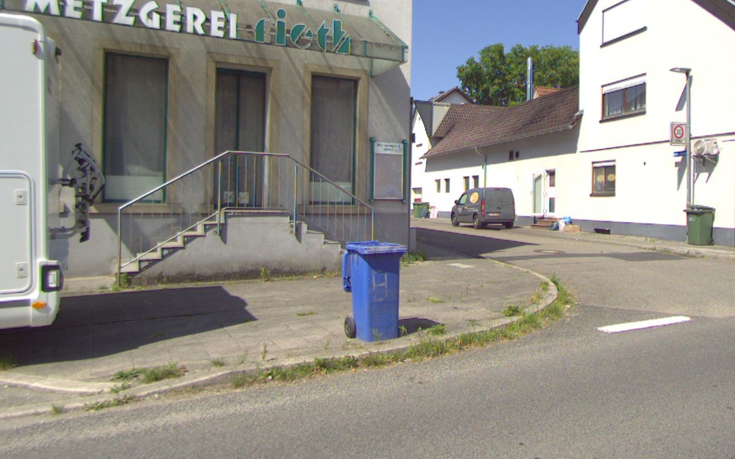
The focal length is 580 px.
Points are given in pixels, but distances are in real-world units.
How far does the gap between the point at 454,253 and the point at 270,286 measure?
18.6 ft

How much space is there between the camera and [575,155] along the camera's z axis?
22.7 m

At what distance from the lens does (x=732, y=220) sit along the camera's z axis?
15.7 m

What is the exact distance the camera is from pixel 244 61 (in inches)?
400

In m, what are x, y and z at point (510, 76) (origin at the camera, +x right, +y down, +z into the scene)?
(13.59, -13.95, 53.49)

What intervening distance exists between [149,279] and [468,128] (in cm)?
2865

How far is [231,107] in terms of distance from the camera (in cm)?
1087

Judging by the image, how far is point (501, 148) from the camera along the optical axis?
2915cm

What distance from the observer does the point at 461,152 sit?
34.4 m

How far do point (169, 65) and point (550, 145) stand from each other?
18.5 metres

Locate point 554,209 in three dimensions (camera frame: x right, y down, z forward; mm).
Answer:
(8003, -793, 24116)

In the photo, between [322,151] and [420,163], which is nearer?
[322,151]

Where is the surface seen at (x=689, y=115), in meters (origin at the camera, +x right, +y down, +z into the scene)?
(9.87, -3.34, 16.90)

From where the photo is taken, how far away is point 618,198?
20.2 m

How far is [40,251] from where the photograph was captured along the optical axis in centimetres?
493

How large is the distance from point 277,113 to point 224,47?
1.41 meters

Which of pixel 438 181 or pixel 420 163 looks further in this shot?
pixel 420 163

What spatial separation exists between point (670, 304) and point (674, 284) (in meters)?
1.86

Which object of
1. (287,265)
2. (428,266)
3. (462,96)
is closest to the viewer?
(287,265)

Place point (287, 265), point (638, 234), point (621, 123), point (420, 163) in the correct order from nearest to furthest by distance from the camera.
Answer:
point (287, 265)
point (638, 234)
point (621, 123)
point (420, 163)

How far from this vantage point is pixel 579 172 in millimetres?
22429

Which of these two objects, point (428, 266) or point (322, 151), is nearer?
point (428, 266)

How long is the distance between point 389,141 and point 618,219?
1249 cm
